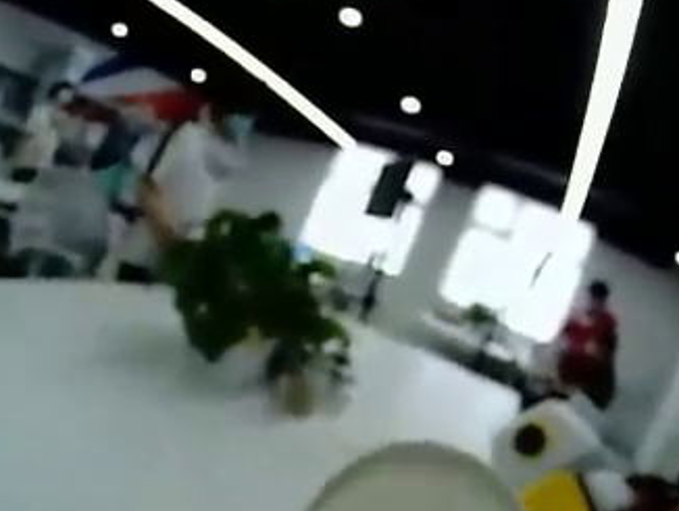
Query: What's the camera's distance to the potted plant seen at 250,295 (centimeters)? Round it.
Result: About 72 centimeters from the camera.
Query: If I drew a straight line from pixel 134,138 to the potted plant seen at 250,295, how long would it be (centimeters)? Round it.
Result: I'd say 464 centimeters.
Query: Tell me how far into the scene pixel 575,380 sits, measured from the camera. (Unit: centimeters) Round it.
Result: About 269 centimeters from the camera.
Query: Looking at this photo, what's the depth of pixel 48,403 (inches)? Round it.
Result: Close to 19 inches.
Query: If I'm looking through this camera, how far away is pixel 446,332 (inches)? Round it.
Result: About 130 inches from the camera.
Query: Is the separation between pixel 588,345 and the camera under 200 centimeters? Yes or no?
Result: No.
